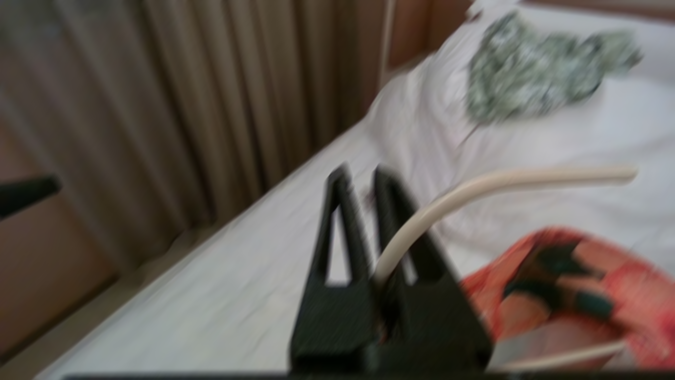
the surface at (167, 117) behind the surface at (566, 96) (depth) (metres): 0.64
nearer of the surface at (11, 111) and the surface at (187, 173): surface at (11, 111)
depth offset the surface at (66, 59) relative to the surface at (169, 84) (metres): -0.32
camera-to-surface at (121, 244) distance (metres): 1.51
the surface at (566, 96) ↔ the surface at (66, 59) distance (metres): 1.53
